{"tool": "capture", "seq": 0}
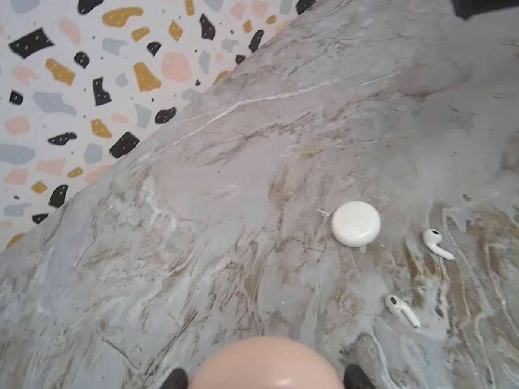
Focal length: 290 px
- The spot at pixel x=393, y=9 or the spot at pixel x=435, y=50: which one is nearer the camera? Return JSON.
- {"estimate": "spot at pixel x=435, y=50"}
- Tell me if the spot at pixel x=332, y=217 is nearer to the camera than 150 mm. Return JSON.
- {"estimate": false}
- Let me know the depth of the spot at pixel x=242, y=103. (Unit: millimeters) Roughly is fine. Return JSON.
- {"estimate_mm": 550}
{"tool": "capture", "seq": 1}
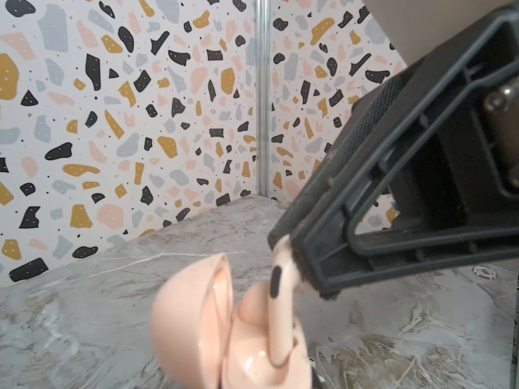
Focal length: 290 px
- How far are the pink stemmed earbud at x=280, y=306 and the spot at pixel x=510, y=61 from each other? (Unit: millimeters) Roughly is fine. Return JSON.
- {"estimate_mm": 86}
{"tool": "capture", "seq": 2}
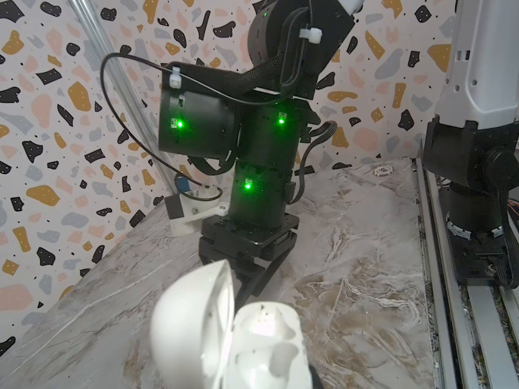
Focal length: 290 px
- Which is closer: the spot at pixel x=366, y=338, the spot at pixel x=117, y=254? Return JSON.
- {"estimate": "spot at pixel x=366, y=338"}
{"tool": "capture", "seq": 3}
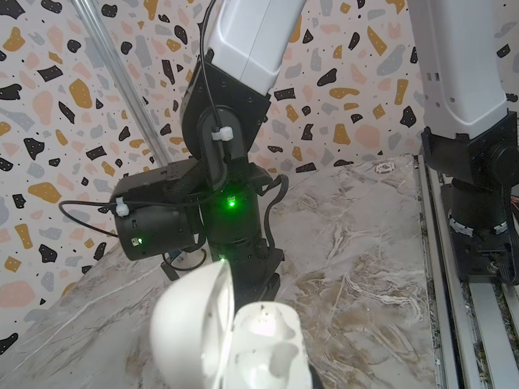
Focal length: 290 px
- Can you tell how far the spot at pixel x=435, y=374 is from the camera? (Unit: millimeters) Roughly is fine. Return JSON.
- {"estimate_mm": 264}
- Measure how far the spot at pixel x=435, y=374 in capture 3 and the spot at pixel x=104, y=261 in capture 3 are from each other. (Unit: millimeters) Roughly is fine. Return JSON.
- {"estimate_mm": 696}
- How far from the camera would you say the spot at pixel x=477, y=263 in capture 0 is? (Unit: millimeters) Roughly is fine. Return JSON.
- {"estimate_mm": 255}
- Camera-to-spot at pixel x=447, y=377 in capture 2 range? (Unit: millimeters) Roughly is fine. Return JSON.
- {"estimate_mm": 263}
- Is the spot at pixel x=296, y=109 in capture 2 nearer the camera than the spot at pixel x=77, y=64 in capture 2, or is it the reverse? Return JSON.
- {"estimate": "spot at pixel x=296, y=109 in capture 2"}
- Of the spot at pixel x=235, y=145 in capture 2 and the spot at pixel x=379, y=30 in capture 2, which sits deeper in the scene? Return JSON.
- {"estimate": "spot at pixel x=379, y=30 in capture 2"}
